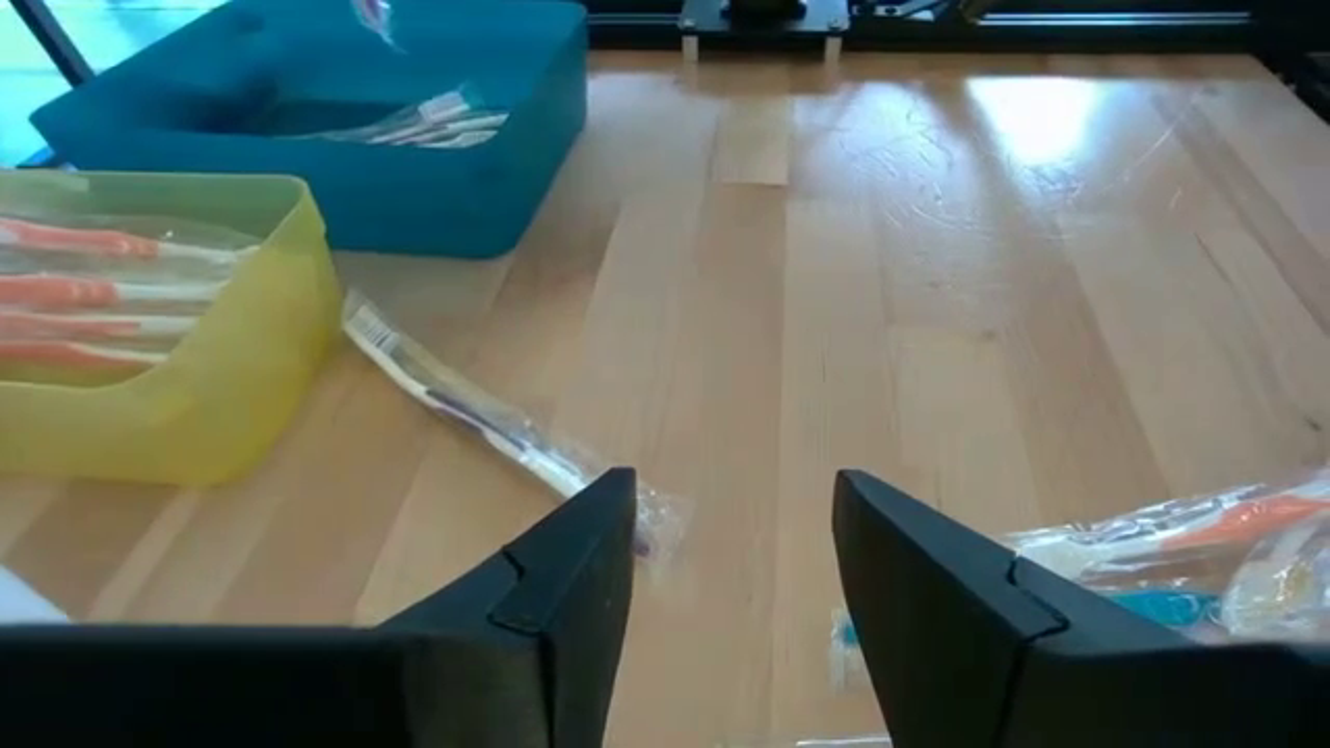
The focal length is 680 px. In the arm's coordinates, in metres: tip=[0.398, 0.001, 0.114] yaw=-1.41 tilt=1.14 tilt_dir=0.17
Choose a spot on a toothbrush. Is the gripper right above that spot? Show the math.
Toothbrush: pixel (25, 235)
Where the gripper would land: (718, 742)
Error right in the image ≈ -0.286 m
Error up in the image ≈ 0.179 m
Image right, in the arm's axes = (cos(yaw), sin(yaw)) = (cos(-1.41), sin(-1.41)) = (0.160, -0.987)
Image up, in the arm's axes = (-sin(yaw), cos(yaw)) = (0.987, 0.160)
Move = error right * image right + error up * image up = -0.286 * (0.160, -0.987) + 0.179 * (0.987, 0.160) = (0.131, 0.311) m
Target = tip + move = (0.398, 0.001) + (0.131, 0.311) = (0.529, 0.312) m
Distance to move = sqrt(0.131^2 + 0.311^2) = 0.337 m
Lined up (within 0.02 m)? 0.337 >= 0.02, so no
